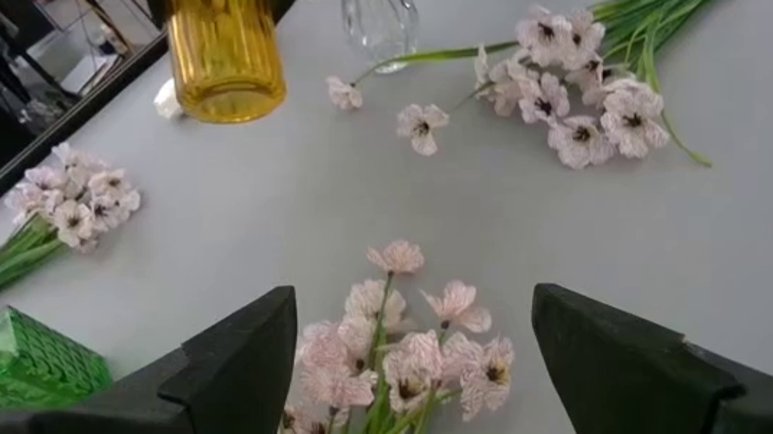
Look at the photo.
[request] If the yellow vase and the pale blossom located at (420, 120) were packed into a tray keeping their left-to-right order from the photo, which end would the pale blossom go in, left or right?
[reply] right
[request] If the pale blossom rolls and bumps the yellow vase, does the yellow vase get pushed left or right as the camera sees it?
[reply] left
